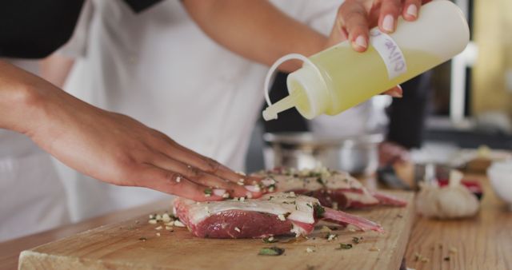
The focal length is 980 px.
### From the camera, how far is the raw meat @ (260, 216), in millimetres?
837 mm

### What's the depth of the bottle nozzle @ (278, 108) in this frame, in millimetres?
837 mm

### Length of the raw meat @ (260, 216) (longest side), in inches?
6.9 in

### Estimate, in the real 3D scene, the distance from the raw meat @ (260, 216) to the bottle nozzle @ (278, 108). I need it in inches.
3.7 in

